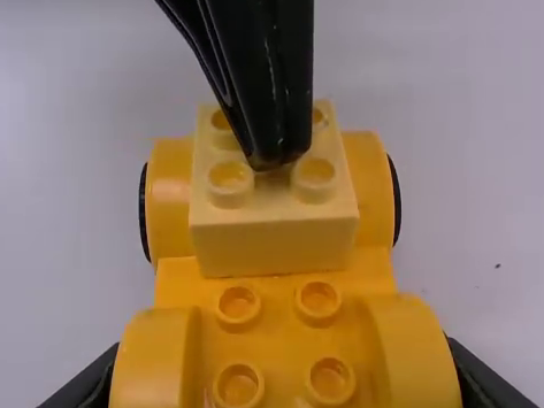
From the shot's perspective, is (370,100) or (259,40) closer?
(259,40)

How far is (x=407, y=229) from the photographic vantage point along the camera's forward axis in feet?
0.421

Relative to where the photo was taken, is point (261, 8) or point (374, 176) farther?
point (374, 176)

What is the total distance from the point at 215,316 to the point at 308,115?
0.042 m

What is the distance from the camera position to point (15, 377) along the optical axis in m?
0.103

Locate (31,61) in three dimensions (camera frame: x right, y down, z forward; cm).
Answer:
(-9.8, -5.8, 18.5)

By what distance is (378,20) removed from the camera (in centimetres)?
20.5

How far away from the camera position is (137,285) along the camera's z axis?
0.387 feet

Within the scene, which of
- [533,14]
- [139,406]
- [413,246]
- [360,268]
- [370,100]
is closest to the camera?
[139,406]

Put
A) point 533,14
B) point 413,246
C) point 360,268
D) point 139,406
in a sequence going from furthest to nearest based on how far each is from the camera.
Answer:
point 533,14 → point 413,246 → point 360,268 → point 139,406

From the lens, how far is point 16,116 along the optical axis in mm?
162

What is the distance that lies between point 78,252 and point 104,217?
13 millimetres

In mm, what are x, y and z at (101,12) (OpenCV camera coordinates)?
(-80, -90, 211)

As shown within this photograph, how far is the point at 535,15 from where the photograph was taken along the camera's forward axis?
20.8cm

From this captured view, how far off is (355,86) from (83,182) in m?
0.103

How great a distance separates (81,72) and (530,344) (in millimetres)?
178

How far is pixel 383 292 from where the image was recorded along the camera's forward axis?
3.59 inches

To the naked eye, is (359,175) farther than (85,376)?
Yes

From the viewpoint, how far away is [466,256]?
12.2cm

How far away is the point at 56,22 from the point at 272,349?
0.192 metres

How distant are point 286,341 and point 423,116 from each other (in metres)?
0.109

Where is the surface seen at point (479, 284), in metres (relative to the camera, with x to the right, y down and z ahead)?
(0.054, 0.021, 0.117)

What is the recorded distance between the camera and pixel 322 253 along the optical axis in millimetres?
89
